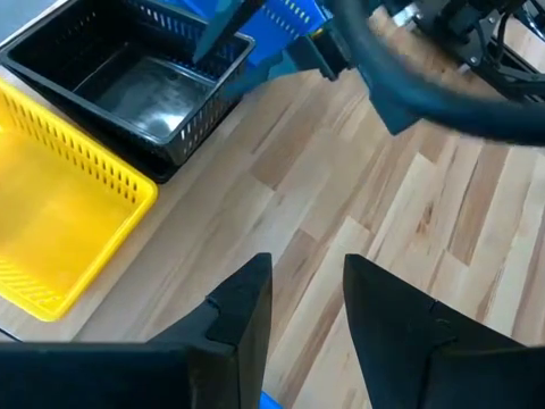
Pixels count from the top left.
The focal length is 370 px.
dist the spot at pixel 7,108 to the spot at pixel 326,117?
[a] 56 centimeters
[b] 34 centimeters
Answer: b
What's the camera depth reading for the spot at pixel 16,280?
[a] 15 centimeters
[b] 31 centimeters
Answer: b
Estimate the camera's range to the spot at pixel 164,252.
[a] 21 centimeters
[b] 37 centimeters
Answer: b
